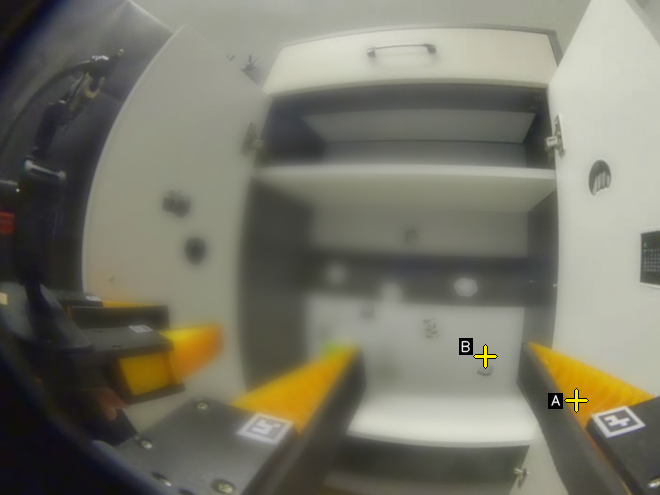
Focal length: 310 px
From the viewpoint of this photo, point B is 57.5 cm away.
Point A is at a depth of 6.7 cm.
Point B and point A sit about 60.9 cm from each other.
